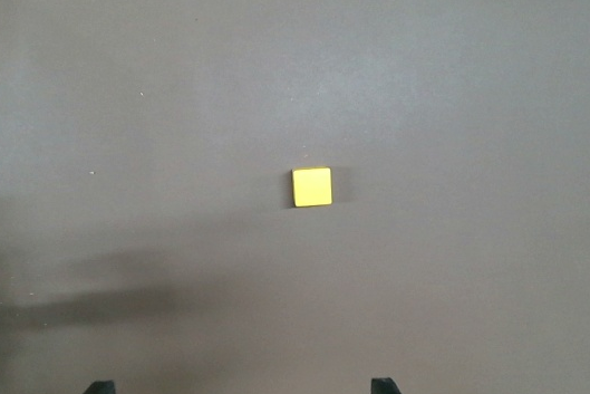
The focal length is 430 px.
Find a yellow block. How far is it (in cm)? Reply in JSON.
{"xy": [310, 182], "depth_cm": 59.8}
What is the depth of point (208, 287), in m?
0.67
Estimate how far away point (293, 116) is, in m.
0.62
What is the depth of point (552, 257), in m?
0.66
